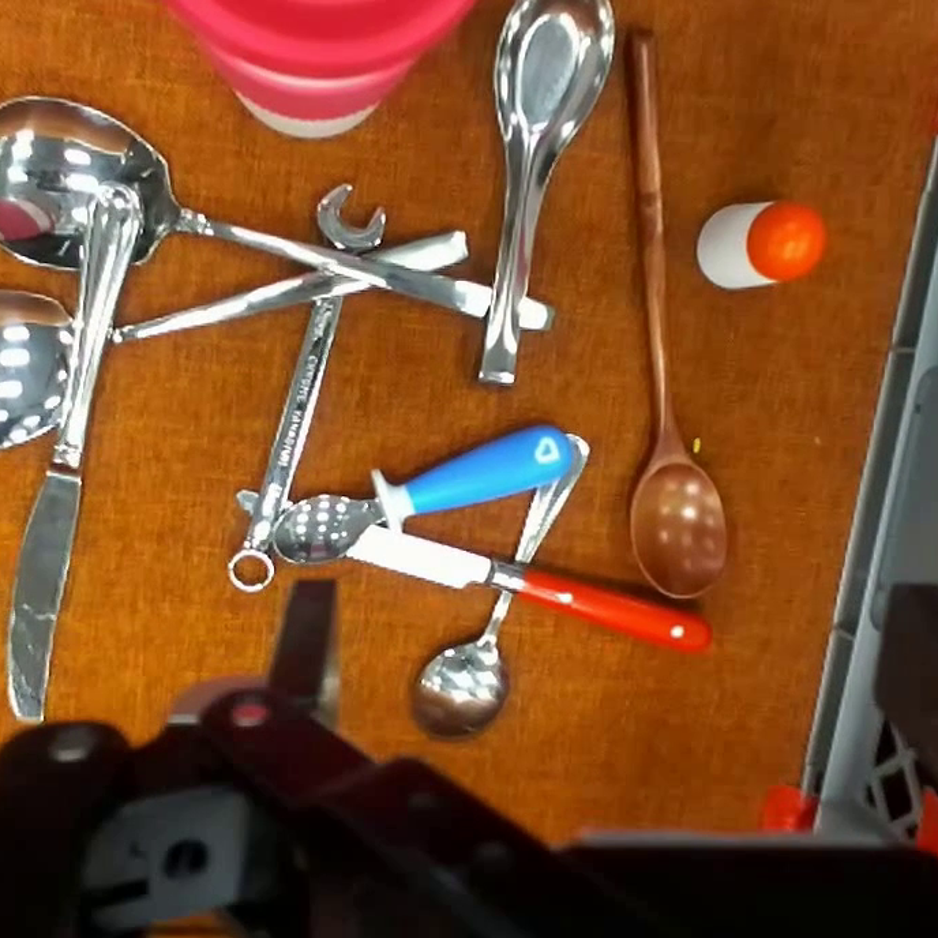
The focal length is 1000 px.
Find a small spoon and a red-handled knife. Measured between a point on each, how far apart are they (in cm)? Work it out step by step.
Small spoon: at (675, 502), depth ≈ 44.2 cm
Red-handled knife: at (390, 550), depth ≈ 44.1 cm
Difference in the image plane ≈ 12.8 cm
Depth difference = 44.2 − 44.1 = 0.1 cm
Straight-line distance = √(difference in the image plane² + depth difference²) = √(12.8² + 0.1²) = 12.8 cm
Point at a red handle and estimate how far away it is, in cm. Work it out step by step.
Location: (638, 618)
Opposite edges: (524, 586), (709, 638)
Size in the image = √((709 − 524)² + (638 − 586)²) = 192 px
Real size ≈ 8.8 cm
Distance from the camera = focal length × real size / size in the image = 1000 × 8.8 / 192 = 45.8 cm
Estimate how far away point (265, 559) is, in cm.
43.8
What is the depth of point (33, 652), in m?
0.44
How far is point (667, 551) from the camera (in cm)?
44.6
